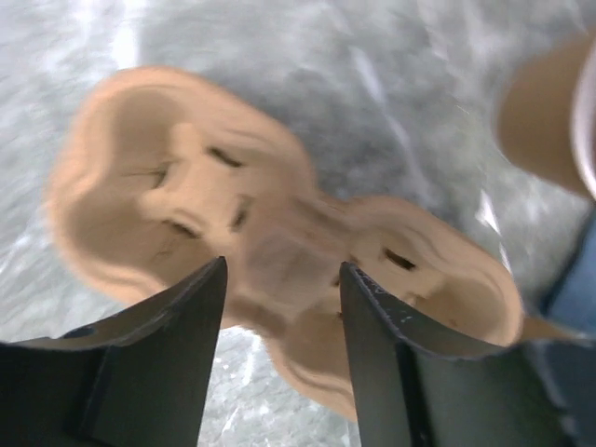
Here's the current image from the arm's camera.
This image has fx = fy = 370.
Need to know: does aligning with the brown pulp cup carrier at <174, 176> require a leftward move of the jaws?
yep
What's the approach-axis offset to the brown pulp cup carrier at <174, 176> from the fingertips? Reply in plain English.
Along where the gripper points, the separation between its tips and the brown pulp cup carrier at <174, 176> is 0.059 m.
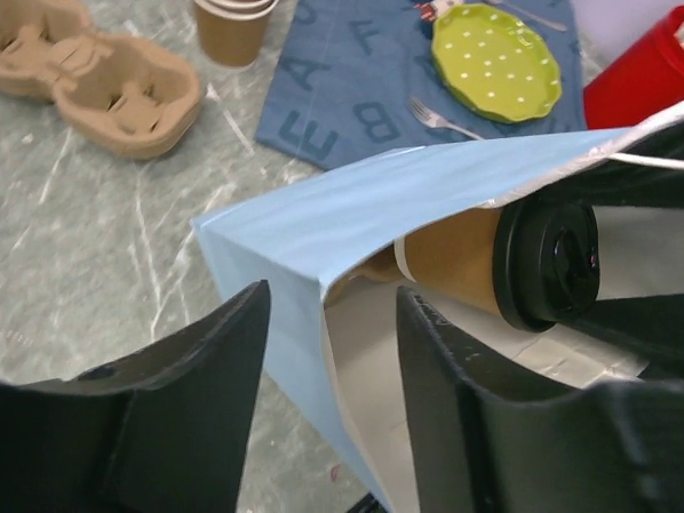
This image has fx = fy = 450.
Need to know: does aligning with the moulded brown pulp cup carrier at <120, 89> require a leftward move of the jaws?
yep
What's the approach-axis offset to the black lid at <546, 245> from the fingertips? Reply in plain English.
Along where the gripper points, the separation between its tips and the black lid at <546, 245> is 0.058 m.
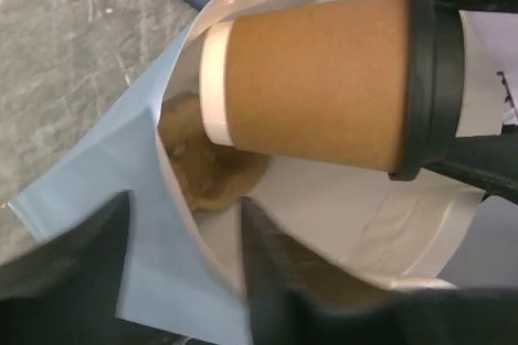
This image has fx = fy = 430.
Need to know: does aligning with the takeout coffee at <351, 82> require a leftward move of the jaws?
nope
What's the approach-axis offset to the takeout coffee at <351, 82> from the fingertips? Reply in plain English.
Along where the gripper points, the separation between its tips and the takeout coffee at <351, 82> is 0.046 m.
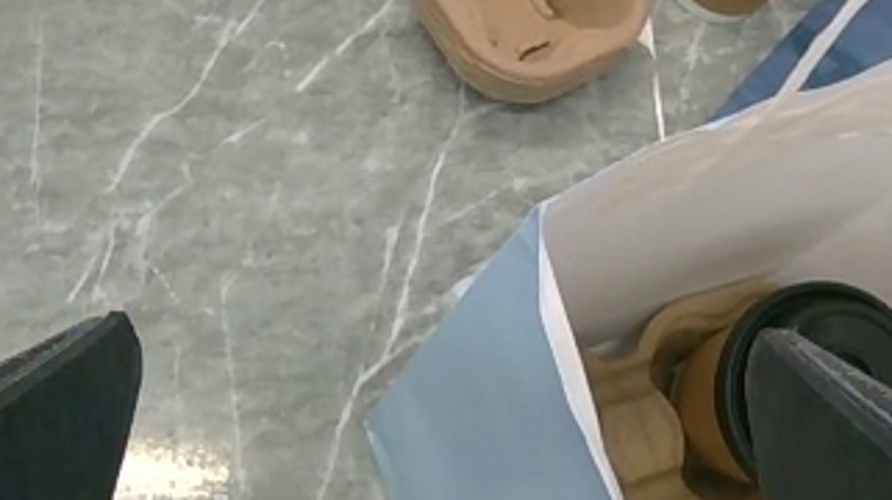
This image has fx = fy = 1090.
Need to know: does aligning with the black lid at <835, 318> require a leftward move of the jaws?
nope
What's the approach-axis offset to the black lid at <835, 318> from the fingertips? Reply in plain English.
Along where the gripper points, the separation between its tips and the black lid at <835, 318> is 0.155 m.
